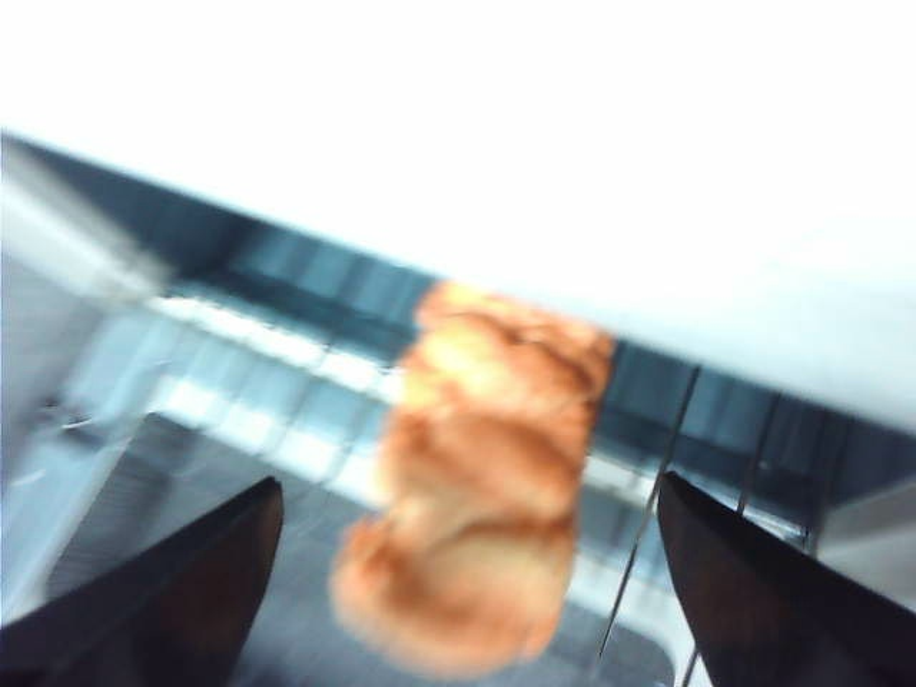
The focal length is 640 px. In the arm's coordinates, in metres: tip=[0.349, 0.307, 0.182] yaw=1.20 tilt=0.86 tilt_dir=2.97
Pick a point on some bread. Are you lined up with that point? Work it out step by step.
Bread: at (487, 474)
Going straight down, the gripper lands at: (496, 521)
Offset right in the picture ~ -0.002 m
Offset up in the picture ~ 0.011 m
Picture right, in the arm's axes = (cos(yaw), sin(yaw)) = (cos(1.20), sin(1.20)) = (0.362, 0.932)
Picture up, in the arm's axes = (-sin(yaw), cos(yaw)) = (-0.932, 0.362)
Move = offset right * picture right + offset up * picture up = -0.002 * (0.362, 0.932) + 0.011 * (-0.932, 0.362) = (-0.011, 0.002) m
Target = tip + move = (0.349, 0.307) + (-0.011, 0.002) = (0.338, 0.309) m
Distance to move = sqrt((-0.011)**2 + 0.002**2) = 0.011 m
Lined up (within 0.02 m)? 0.011 < 0.02, so yes
